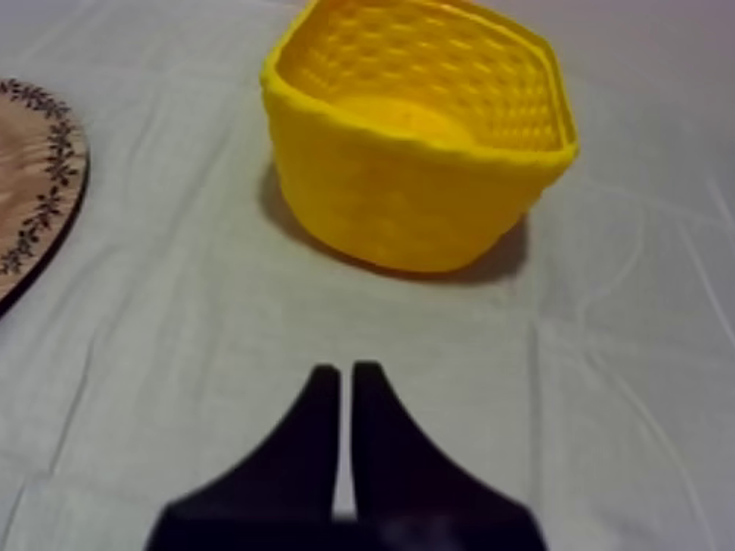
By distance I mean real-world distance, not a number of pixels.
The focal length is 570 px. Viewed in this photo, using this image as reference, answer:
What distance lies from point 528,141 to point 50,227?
0.32 metres

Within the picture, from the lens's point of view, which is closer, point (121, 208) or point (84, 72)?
point (121, 208)

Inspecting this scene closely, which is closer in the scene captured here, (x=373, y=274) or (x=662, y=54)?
(x=373, y=274)

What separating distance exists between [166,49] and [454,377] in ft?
1.31

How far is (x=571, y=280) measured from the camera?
379mm

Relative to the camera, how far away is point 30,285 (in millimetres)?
293

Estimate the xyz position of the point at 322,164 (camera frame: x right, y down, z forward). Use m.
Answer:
(-0.024, -0.057, 0.292)

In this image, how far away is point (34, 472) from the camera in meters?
0.23

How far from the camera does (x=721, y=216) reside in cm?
48.6

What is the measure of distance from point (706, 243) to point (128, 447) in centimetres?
47.7

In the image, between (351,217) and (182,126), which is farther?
(182,126)

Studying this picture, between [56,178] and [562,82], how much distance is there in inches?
13.69

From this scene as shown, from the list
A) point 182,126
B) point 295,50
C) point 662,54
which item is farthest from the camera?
point 662,54

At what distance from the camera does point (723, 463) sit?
301mm

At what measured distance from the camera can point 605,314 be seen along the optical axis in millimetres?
364

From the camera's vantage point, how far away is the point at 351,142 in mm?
271

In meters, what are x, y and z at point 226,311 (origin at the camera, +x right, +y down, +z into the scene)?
(-0.078, 0.020, 0.310)

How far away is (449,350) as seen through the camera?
12.67 inches

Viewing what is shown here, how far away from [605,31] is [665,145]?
0.484 feet

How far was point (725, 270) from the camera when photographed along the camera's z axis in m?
0.43

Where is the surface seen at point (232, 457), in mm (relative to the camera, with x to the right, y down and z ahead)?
(-64, 87, 257)

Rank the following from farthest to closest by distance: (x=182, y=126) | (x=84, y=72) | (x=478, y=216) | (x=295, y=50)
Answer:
(x=84, y=72), (x=182, y=126), (x=295, y=50), (x=478, y=216)

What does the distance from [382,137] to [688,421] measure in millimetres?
263
